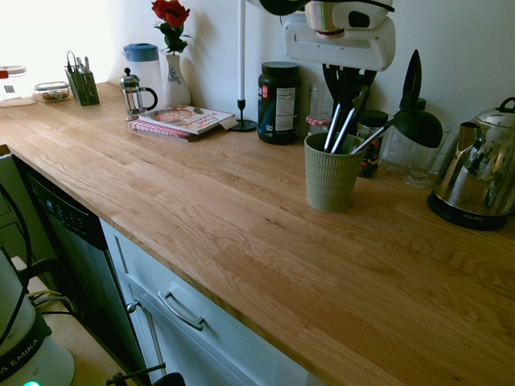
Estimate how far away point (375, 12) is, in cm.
45.1
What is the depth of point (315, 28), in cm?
50.4
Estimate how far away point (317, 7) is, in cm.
47.2
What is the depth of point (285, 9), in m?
0.421
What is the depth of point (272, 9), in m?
0.422
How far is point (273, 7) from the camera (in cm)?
41.9
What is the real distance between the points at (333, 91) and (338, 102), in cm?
2.6
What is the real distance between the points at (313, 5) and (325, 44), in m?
0.080
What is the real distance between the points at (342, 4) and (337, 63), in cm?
10.9
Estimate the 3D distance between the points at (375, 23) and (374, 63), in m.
0.073
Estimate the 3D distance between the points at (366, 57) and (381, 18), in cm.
6.7
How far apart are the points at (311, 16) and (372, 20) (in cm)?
9.4
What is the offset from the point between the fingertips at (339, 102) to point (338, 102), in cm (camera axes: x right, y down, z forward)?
-0.5, 0.4, -1.4
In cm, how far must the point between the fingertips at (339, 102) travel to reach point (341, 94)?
3.4
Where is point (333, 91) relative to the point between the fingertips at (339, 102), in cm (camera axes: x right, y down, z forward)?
-1.8, -1.4, -2.8
